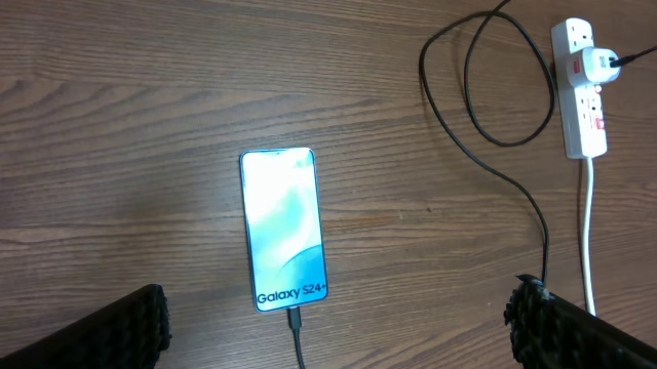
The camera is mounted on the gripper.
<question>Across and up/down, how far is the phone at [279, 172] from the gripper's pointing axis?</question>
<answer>5.0 centimeters to the left, 6.5 centimeters down</answer>
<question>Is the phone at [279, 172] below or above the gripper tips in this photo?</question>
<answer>above</answer>
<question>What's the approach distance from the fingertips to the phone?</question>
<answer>23.7 centimeters</answer>
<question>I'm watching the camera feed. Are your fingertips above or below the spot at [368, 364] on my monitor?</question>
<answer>above</answer>
